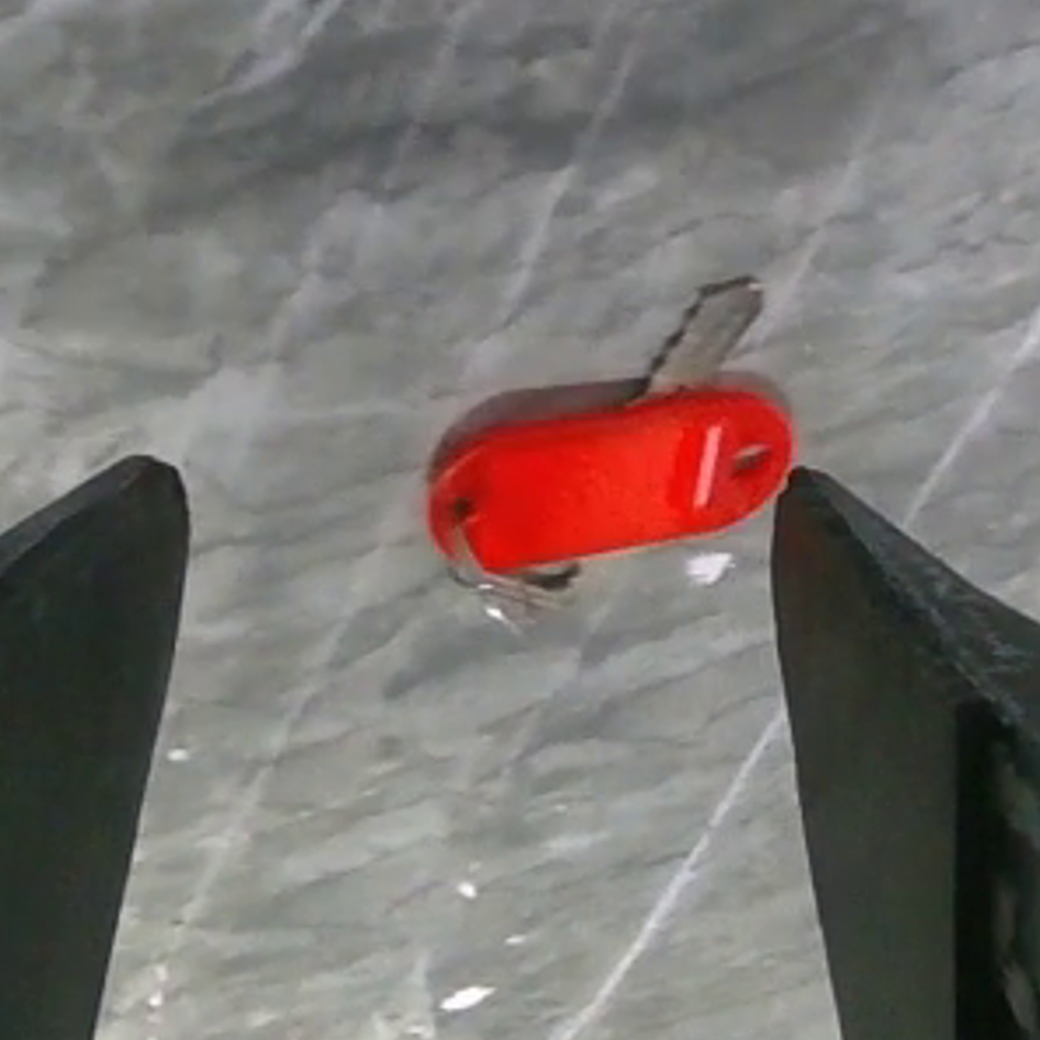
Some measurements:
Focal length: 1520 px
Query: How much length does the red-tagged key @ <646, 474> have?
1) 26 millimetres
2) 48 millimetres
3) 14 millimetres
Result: 2) 48 millimetres
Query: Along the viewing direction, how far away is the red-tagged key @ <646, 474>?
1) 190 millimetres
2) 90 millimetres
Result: 1) 190 millimetres
